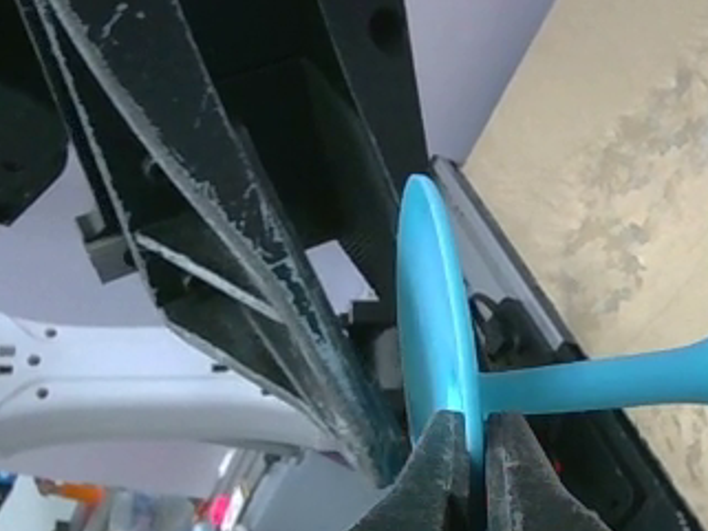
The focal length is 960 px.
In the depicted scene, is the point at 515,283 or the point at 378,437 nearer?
the point at 378,437

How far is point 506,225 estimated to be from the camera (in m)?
0.70

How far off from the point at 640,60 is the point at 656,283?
0.519 ft

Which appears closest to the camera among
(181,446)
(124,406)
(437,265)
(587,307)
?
(437,265)

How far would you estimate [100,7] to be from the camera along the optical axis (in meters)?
0.18

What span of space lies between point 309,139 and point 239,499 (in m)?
0.80

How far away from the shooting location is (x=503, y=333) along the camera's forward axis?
638 millimetres

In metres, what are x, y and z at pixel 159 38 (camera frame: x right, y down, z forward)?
(-0.034, -0.040, 0.180)

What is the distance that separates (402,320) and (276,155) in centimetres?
6.2

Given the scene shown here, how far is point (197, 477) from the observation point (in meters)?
1.03

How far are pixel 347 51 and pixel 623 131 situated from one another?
452mm

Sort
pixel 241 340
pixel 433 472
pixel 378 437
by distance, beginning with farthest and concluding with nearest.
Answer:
pixel 241 340 → pixel 378 437 → pixel 433 472

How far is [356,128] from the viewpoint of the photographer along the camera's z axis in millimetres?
197

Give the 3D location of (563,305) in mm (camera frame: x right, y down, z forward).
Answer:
(137, 26, 614)

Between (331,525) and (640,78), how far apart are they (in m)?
0.44

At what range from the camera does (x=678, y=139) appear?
556 mm

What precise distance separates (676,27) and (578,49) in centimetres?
10.0

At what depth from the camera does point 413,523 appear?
0.10 meters

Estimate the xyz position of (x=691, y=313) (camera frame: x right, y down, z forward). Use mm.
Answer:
(187, 26, 510)

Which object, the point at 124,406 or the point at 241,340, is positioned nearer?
the point at 241,340

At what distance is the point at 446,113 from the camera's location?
0.79 meters

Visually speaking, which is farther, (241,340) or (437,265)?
(241,340)

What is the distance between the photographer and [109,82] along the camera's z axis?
0.18m
